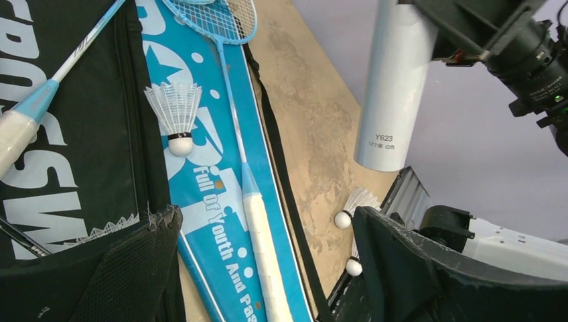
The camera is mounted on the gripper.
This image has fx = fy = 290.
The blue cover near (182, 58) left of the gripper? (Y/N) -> Y
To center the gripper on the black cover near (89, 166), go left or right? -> In the photo, the black cover near (89, 166) is found to the left of the gripper.
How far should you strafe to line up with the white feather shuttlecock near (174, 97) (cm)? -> The lateral shift required before the jaws line up with the white feather shuttlecock near (174, 97) is 12.0cm to the left.
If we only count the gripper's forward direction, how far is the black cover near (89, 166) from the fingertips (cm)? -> To be level with the black cover near (89, 166), the gripper must still advance 10.2cm.
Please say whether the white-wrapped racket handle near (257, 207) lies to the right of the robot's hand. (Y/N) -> N
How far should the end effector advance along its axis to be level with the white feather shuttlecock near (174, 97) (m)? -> The forward distance from the fingertips along the gripper's axis to the white feather shuttlecock near (174, 97) is 0.192m.
